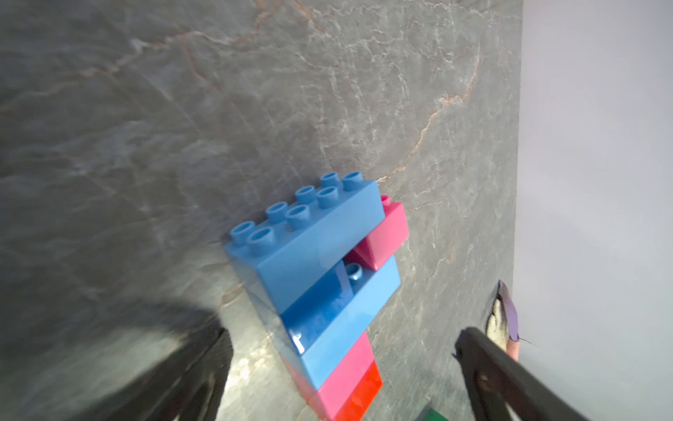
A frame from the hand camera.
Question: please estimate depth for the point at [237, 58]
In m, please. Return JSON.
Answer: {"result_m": 0.095}

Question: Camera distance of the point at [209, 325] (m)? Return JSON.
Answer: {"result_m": 0.096}

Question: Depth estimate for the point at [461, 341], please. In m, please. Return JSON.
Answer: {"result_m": 0.094}

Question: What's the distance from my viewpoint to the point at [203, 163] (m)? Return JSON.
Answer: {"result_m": 0.089}

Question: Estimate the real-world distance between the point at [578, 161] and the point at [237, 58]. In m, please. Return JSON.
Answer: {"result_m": 0.565}

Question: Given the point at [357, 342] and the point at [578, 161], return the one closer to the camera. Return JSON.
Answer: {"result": "point at [357, 342]"}

